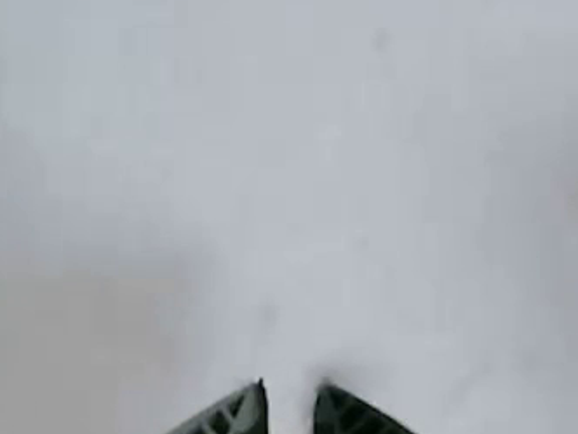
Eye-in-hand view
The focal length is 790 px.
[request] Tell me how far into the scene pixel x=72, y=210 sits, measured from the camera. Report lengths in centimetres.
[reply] It's about 16.9 cm away.
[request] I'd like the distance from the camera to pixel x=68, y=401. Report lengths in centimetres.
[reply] Somewhere near 16.3 cm.
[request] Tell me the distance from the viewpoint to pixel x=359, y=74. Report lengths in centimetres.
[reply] About 17.6 cm.
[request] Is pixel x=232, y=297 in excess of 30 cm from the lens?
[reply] No.
